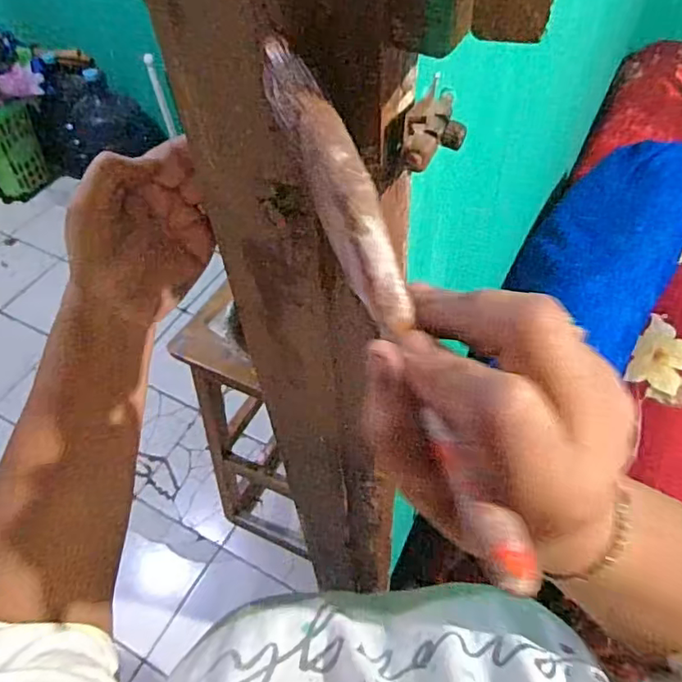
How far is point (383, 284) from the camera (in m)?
0.176
